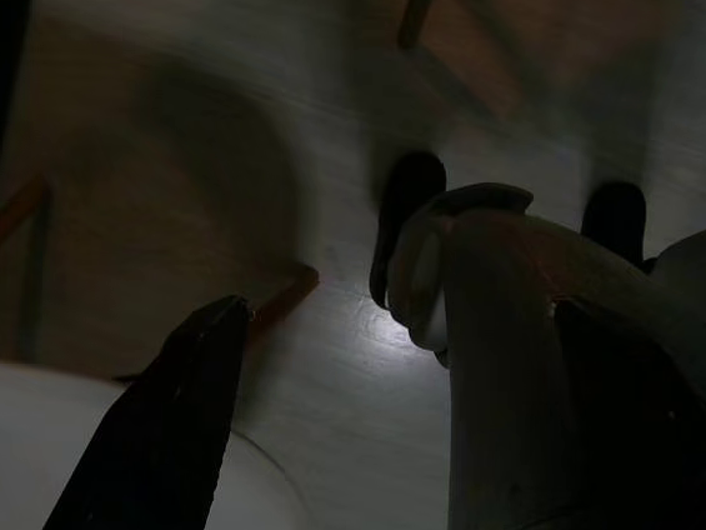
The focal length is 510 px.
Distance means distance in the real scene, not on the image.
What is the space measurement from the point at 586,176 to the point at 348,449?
0.46 metres

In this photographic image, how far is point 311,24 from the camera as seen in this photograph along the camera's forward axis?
566mm

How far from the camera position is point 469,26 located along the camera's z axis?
0.55m

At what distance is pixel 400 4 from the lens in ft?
1.81

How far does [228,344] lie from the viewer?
99mm

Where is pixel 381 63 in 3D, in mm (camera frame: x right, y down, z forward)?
(32, -227, 570)

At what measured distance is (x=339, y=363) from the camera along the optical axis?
25.77 inches

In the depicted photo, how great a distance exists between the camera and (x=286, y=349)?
2.139 feet

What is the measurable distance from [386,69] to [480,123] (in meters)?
0.12

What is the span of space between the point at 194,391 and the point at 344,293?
54.6 centimetres

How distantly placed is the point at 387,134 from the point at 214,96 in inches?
8.26

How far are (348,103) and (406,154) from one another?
0.292 ft

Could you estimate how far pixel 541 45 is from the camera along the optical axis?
0.56m

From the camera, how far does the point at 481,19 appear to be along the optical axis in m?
0.55

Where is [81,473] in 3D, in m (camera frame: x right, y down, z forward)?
(-0.036, 0.027, 0.068)

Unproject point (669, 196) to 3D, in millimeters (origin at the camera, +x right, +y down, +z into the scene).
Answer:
(375, -81, 591)

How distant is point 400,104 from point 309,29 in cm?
13.1

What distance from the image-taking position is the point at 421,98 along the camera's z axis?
1.886 ft
